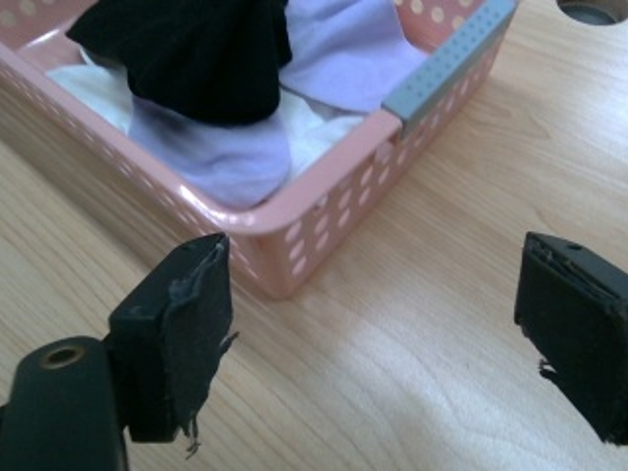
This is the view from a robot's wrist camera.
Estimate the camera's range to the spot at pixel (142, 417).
It's about 7.0 centimeters away.
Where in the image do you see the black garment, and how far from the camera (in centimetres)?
(187, 48), 23.1 centimeters
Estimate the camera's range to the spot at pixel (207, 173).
That's 22.3 centimeters.
